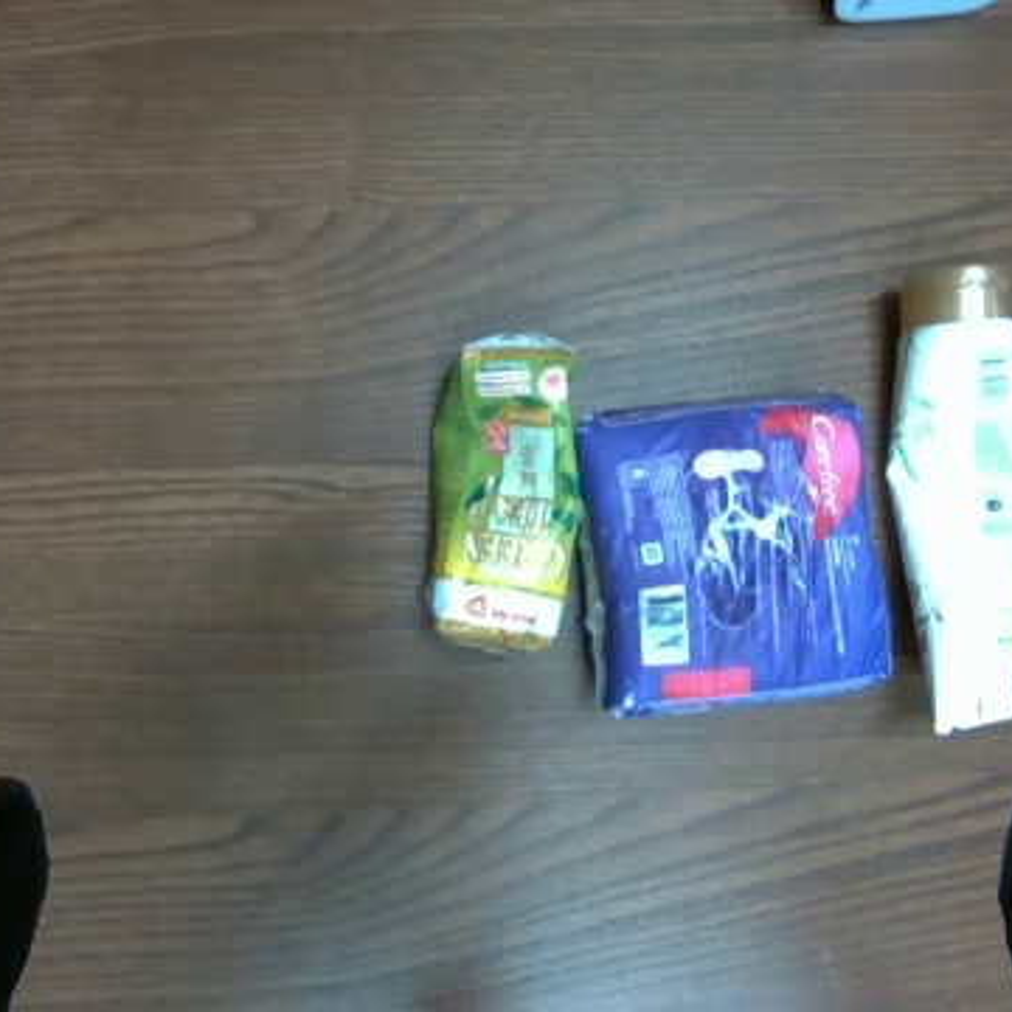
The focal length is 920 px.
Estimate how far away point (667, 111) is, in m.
0.448
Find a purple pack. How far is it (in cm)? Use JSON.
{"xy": [737, 619], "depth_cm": 37.6}
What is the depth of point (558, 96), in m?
0.445
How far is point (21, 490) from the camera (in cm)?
42.3
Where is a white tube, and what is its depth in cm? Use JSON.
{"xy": [968, 468], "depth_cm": 41.3}
